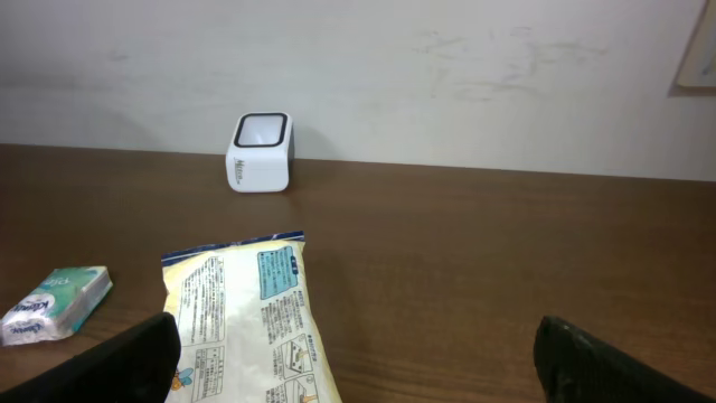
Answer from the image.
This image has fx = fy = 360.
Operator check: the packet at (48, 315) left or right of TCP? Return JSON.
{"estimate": "left"}
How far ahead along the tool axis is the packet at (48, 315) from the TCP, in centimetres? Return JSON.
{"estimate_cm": 15.0}
